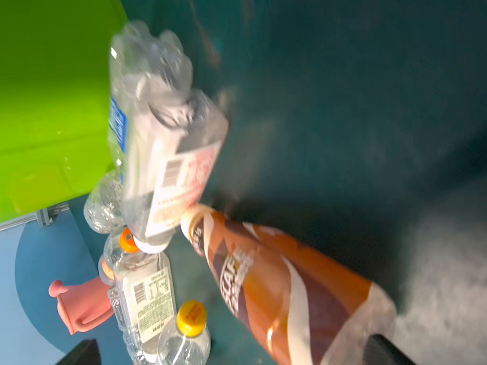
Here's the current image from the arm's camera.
<question>Is the pointing axis of your fingers within 43 millimetres of the brown-sleeved bottle seen at (x=286, y=306)?</question>
<answer>Yes.</answer>
<question>What's the forward offset of the brown-sleeved bottle seen at (x=286, y=306) from the fingertips along the tool axis?</question>
<answer>Roughly 28 millimetres.</answer>
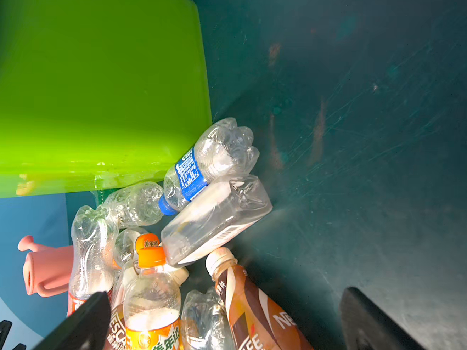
<question>What's the forward offset of the brown coffee bottle seen at (x=262, y=331) from the fingertips along the tool axis?</question>
<answer>Roughly 54 millimetres.</answer>
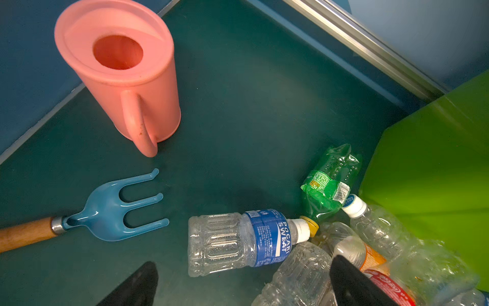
<question>What's the forward offset of the blue hand rake from the fingertips along the tool axis?</question>
<answer>Roughly 112 millimetres.</answer>
